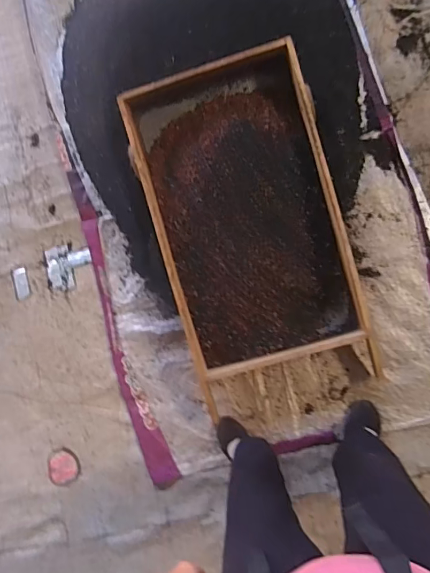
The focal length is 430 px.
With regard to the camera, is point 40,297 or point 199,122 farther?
point 40,297

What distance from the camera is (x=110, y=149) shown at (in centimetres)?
140.7

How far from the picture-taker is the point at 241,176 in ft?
3.886

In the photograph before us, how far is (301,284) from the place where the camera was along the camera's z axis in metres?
1.230

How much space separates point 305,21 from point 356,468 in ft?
3.844

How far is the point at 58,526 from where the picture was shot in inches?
51.76

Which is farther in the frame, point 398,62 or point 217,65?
point 398,62

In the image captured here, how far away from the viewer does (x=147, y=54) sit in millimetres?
1352

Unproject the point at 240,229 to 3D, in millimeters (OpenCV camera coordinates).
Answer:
(72, -160, 1202)

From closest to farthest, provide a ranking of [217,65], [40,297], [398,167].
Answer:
[217,65] → [398,167] → [40,297]

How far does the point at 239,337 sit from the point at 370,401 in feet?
1.355

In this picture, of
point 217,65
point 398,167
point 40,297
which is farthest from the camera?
point 40,297

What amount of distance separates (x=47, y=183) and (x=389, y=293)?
1.151 metres

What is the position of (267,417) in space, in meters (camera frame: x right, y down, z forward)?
(0.154, 0.387, 1.259)

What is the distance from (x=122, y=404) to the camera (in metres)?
1.328

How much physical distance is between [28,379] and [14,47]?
1140 millimetres

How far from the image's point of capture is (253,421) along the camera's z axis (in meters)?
1.271

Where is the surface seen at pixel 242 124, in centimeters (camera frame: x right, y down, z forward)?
(7.5, -44.8, 117.9)

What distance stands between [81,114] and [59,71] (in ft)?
0.598

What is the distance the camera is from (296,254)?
1221 millimetres

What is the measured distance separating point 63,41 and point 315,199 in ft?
3.401

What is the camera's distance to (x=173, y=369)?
133.0 cm

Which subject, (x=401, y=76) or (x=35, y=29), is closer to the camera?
(x=401, y=76)
